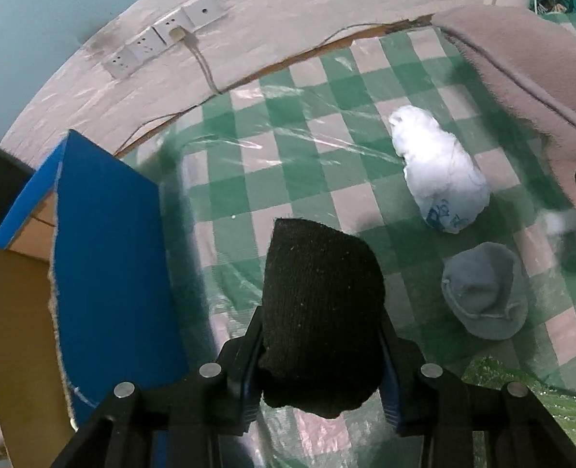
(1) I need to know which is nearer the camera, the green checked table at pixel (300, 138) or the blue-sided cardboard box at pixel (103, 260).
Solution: The blue-sided cardboard box
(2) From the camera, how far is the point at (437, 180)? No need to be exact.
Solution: ~16 cm
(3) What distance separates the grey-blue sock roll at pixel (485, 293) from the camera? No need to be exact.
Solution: ~13 cm
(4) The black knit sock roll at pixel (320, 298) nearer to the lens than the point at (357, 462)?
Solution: Yes
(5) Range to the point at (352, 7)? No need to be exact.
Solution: ~63 cm
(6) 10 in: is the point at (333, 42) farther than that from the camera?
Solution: Yes
